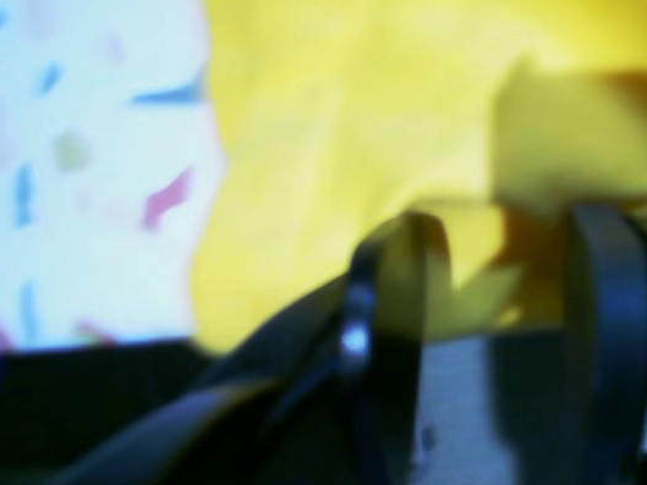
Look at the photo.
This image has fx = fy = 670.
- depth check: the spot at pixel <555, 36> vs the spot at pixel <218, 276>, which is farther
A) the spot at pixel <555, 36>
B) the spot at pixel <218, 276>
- B
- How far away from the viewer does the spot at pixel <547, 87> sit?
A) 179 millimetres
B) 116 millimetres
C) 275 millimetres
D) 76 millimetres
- B
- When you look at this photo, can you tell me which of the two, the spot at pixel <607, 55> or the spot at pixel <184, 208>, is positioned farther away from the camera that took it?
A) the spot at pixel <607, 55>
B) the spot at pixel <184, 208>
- B
